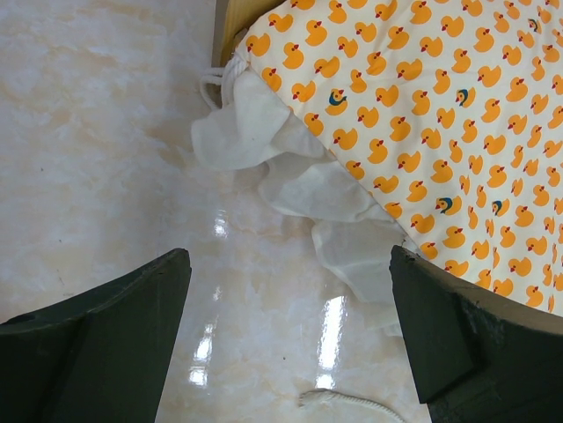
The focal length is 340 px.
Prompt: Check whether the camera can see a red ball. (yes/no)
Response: no

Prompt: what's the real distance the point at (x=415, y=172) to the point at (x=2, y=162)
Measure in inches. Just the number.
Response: 13.0

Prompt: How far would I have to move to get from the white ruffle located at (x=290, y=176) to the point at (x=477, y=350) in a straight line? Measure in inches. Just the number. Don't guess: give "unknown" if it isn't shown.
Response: 8.0

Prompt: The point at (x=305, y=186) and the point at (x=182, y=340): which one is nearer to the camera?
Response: point at (x=305, y=186)

